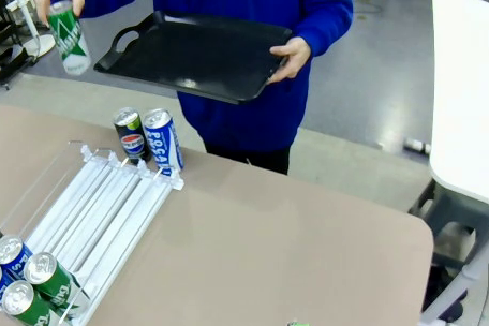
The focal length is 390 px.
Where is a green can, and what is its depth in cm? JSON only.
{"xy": [57, 284], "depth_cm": 53.1}
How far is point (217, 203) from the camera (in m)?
0.711
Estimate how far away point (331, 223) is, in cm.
64.6
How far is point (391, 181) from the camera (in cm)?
173.1
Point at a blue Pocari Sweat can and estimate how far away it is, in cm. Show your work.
Position in the image: (158, 121)
Edge pixels: (149, 145), (177, 138)
Size in pixels = sqrt((177 - 149)**2 + (145 - 138)**2) = 29 px
Physical size ~ 5.3 cm
Distance = focal length * physical size / size in pixels = 390 * 5.3 / 29 = 71.3 cm
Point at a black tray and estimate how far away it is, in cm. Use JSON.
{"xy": [215, 57], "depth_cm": 78.3}
